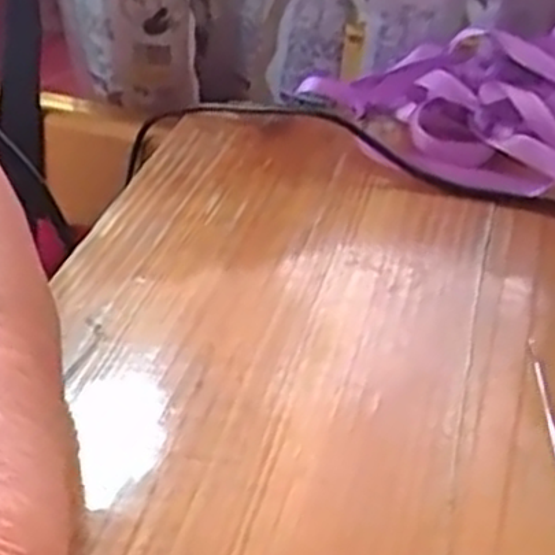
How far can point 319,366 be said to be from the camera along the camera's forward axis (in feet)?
0.941

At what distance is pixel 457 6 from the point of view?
0.483 metres

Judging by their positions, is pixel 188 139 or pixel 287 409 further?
pixel 188 139

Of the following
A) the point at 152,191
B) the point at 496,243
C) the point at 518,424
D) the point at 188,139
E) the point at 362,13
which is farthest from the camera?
the point at 362,13

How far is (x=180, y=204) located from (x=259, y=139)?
0.063 meters

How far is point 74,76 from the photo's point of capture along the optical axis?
55.6 centimetres

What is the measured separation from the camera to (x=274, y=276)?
33.9 centimetres

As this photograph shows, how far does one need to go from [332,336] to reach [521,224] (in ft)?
0.355

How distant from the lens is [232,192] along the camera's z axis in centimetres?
38.5

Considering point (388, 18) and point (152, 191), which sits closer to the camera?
point (152, 191)

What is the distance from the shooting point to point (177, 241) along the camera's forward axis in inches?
14.00

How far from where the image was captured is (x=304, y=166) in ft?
1.303

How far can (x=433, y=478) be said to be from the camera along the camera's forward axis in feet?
0.821

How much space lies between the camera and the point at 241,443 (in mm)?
259

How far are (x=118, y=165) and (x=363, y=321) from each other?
234mm

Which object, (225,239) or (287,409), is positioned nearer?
(287,409)

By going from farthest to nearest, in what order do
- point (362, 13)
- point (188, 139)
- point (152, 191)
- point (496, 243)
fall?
1. point (362, 13)
2. point (188, 139)
3. point (152, 191)
4. point (496, 243)

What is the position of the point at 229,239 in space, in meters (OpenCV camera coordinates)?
(-0.018, -0.014, 0.359)

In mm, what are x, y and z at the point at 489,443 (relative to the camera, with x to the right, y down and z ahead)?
(59, 46, 264)

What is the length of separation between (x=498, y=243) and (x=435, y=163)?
0.176ft

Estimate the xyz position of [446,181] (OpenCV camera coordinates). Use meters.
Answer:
(0.068, -0.038, 0.390)

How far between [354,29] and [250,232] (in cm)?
18.0

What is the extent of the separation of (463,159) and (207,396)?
0.577 ft
